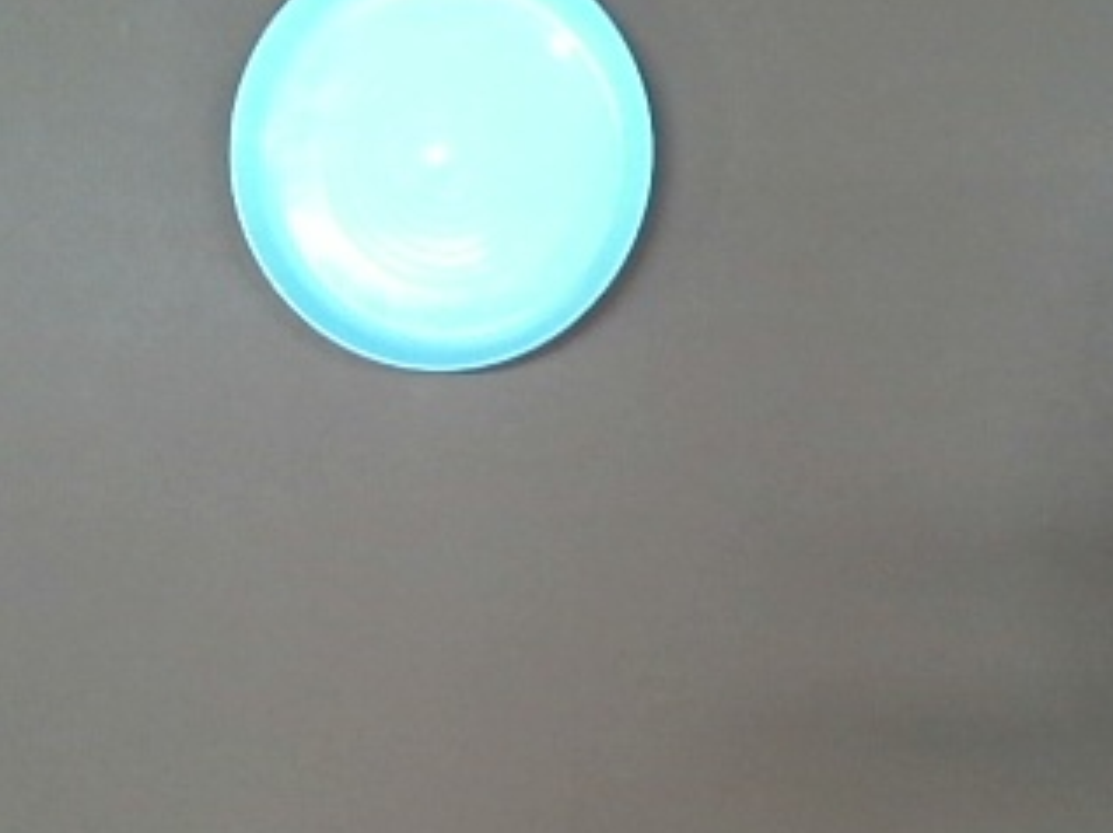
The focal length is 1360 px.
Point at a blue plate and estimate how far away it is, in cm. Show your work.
Pixel: (439, 110)
Edges: (232, 152), (652, 152)
Apparent size = 652 − 232 = 420 px
Actual size ≈ 18.4 cm
Depth = focal length × actual size / apparent size = 1360 × 18.4 / 420 = 59.6 cm
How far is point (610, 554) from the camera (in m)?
0.622
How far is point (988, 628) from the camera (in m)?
0.615
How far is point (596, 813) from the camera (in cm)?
63.9
